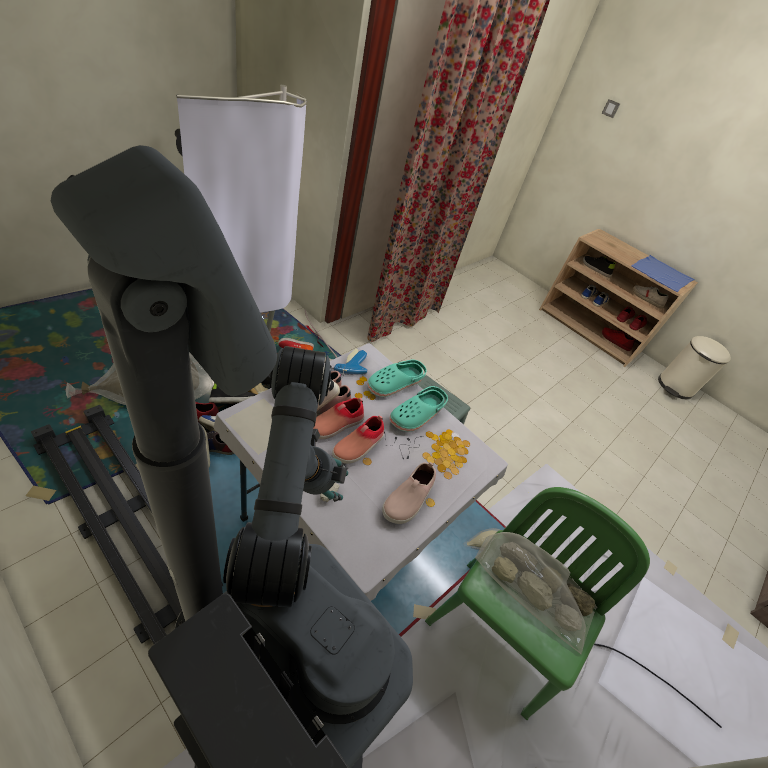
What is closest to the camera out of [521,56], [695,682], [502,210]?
[695,682]

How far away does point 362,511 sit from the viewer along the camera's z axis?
1301mm

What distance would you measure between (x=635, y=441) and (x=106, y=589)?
2.747m

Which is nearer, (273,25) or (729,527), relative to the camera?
(273,25)

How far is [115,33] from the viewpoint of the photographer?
2.028 m

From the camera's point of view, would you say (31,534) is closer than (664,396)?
Yes

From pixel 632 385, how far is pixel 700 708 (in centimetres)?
190.0

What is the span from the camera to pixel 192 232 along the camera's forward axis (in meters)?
0.221

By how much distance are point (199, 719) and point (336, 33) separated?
7.610 feet

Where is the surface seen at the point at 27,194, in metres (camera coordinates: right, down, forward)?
(-1.707, -0.908, 2.175)

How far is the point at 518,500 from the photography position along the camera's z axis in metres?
2.234

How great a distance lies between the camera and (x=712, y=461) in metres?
2.733

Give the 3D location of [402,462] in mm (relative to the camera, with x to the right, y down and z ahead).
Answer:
(59, 251, 1449)

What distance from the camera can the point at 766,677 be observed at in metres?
1.874

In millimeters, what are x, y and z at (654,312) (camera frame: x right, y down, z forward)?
(1775, -469, 2980)

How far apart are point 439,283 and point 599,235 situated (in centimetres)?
121.4

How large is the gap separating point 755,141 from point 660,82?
645mm

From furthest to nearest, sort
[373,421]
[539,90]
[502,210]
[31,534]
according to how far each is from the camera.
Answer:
[502,210] → [539,90] → [31,534] → [373,421]

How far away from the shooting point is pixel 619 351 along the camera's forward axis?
327.5 cm

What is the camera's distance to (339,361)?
171.2 centimetres

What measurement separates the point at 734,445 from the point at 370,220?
8.739 ft

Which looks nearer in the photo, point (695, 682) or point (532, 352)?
point (695, 682)

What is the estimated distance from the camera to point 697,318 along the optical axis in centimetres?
307.2
